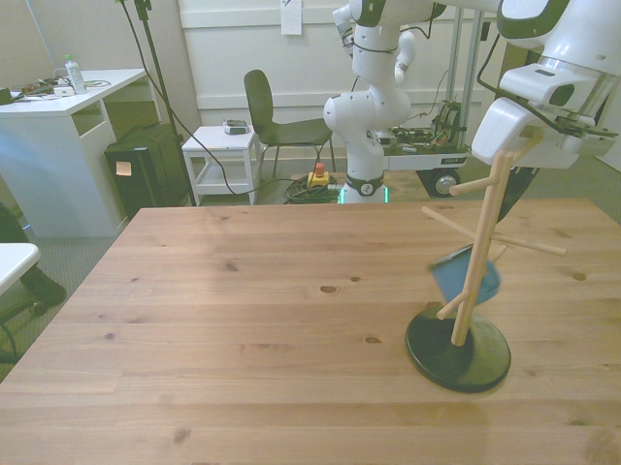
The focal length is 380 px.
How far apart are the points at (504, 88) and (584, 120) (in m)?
0.14
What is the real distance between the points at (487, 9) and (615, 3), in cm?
28.2
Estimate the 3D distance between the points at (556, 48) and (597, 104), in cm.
8.0
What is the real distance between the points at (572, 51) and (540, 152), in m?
0.12
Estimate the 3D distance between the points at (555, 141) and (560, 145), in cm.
1.7
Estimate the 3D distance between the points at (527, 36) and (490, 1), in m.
0.21
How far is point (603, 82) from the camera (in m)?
0.42
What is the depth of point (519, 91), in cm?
42.7
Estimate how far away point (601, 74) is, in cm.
41.5
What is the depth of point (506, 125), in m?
0.43
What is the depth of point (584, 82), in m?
0.42
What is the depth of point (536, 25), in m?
0.45
